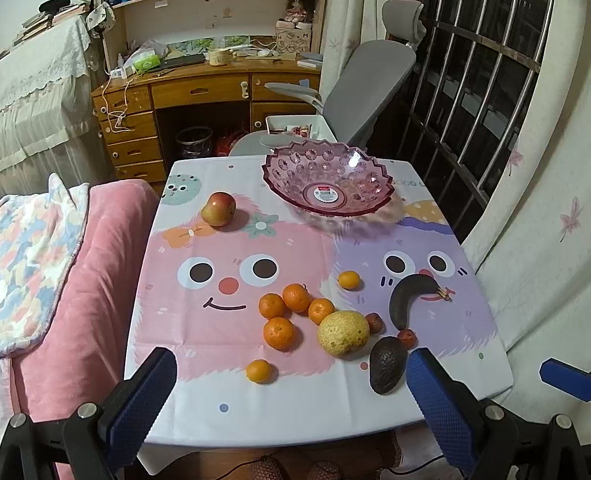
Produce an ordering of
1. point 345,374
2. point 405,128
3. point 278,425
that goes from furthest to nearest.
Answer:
point 405,128, point 345,374, point 278,425

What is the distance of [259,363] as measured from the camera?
0.361m

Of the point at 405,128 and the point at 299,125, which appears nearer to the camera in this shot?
the point at 405,128

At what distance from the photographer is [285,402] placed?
35.1 centimetres

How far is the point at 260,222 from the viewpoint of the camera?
0.575m

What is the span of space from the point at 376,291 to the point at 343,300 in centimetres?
6.5

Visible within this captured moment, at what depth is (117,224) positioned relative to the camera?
733 millimetres

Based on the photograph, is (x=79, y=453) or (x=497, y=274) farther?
(x=497, y=274)

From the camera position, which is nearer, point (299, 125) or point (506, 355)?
point (506, 355)

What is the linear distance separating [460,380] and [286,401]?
29.3 cm

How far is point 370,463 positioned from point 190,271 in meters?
0.927

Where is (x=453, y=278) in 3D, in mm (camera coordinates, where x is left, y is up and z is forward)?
(-325, -71, 519)

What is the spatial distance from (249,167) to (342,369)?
0.525m

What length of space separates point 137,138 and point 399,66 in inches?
51.97

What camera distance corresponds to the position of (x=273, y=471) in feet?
2.313

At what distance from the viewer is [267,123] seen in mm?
1129

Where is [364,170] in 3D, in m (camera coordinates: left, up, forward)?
(-0.164, 0.166, 0.655)

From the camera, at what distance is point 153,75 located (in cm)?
114.2

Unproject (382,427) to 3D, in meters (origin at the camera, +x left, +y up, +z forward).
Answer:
(-0.128, -0.264, 0.330)

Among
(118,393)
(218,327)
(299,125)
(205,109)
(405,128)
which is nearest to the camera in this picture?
(118,393)

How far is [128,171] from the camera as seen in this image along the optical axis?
1.465 metres

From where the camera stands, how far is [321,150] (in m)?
0.685

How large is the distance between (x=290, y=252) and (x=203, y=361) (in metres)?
0.249
